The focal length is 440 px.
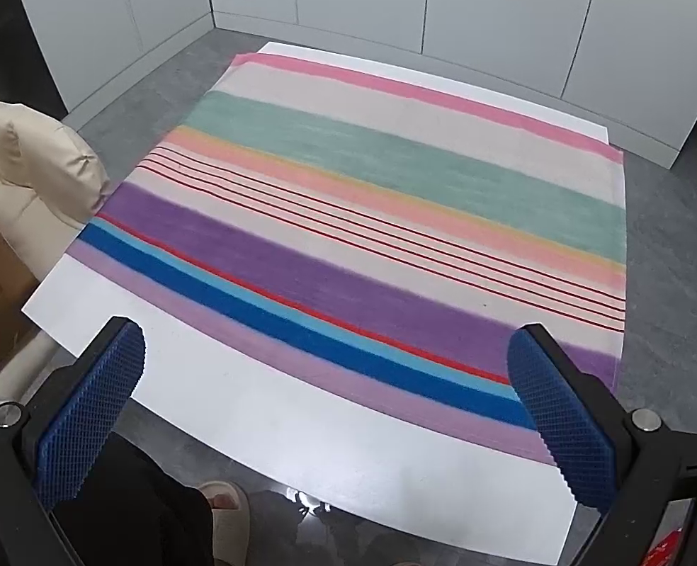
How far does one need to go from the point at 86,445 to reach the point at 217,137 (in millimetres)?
479

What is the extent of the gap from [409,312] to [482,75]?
1.11 metres

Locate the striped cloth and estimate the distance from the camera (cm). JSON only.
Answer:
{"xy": [378, 234], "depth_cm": 42.3}

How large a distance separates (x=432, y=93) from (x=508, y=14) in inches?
29.19

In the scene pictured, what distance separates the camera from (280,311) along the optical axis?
1.249ft

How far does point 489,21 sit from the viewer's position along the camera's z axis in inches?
40.97

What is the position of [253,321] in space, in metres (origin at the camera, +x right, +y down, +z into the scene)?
(-0.082, 0.035, 0.375)

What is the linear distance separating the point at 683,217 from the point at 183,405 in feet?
4.43

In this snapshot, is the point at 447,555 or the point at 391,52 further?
the point at 391,52

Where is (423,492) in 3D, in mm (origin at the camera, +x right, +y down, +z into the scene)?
(57, 162, 303)

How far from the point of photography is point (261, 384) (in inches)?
13.68

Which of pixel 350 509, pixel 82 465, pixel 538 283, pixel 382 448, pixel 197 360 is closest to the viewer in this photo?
pixel 82 465

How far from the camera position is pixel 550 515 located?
0.29m

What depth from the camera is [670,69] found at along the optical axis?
858mm

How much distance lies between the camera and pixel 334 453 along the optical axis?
320mm

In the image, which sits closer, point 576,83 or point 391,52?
point 576,83

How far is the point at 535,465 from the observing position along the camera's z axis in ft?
1.01

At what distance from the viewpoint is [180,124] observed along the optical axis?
0.51 metres
